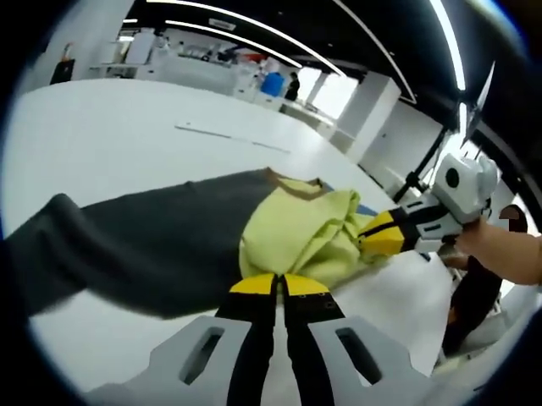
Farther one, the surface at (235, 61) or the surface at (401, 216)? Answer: surface at (235, 61)
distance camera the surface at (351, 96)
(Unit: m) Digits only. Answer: 4.12
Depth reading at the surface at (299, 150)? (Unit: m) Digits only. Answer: 0.51
